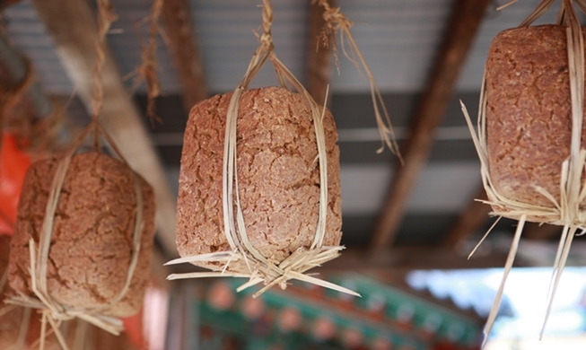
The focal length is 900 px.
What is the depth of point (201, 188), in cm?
89.1
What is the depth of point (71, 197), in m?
0.974
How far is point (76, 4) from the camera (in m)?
1.253
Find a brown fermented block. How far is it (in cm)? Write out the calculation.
Position in the image: (258, 175)
Opposite edges: (204, 266), (302, 100)
Size in the image = √((302 - 204)² + (266 - 100)²) = 193 px
True size ≈ 19.0 cm
Distance = focal length · true size / size in the image = 900 · 19.0 / 193 = 88.6 cm
